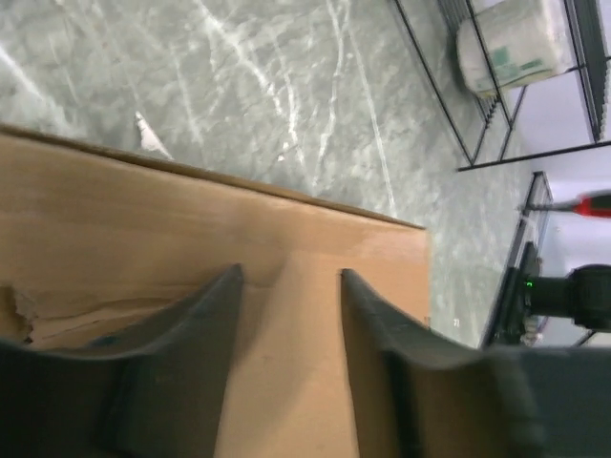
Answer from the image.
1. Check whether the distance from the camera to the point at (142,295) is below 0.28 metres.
yep
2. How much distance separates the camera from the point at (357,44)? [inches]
Somewhere near 13.1 inches.
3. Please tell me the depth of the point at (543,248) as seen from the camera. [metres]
Maybe 0.722 metres.
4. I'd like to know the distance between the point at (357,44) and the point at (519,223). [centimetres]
Straight line: 47.0 centimetres.
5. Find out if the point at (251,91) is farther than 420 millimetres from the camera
nope
